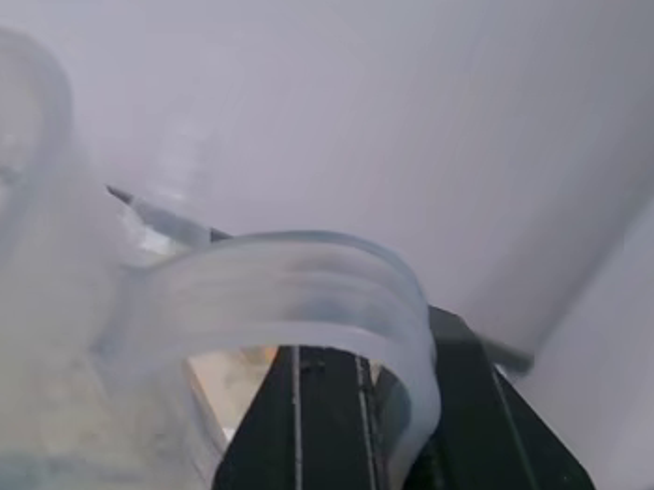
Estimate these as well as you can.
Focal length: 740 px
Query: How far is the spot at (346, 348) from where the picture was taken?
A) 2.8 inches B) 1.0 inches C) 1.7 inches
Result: A) 2.8 inches
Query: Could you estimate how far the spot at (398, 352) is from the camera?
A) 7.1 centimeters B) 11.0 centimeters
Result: A) 7.1 centimeters
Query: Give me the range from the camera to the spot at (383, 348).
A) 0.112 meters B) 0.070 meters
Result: B) 0.070 meters
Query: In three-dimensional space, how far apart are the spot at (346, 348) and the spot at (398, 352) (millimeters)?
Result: 5 millimeters
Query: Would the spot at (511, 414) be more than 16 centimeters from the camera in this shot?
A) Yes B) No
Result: B) No
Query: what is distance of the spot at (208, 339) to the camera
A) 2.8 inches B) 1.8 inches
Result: A) 2.8 inches
